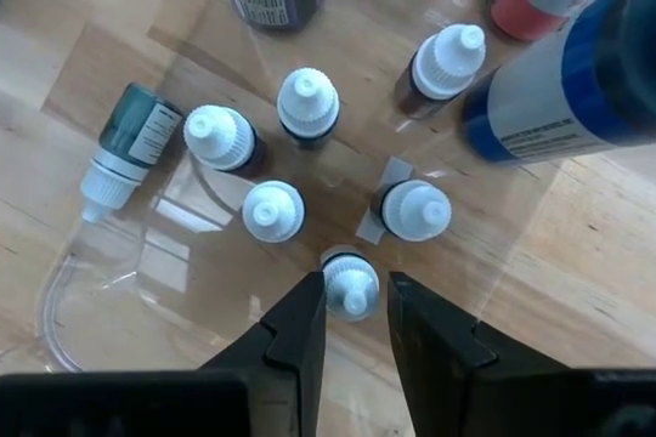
### how much do we shift the wrist sideways to center the fingers on the small bottle @ <446, 61>
A) 1 in to the right B) 1 in to the left
A) 1 in to the right

### Does the end effector need a leftward or rightward shift to align with the white cap @ <273, 205>?
A) right B) left
B) left

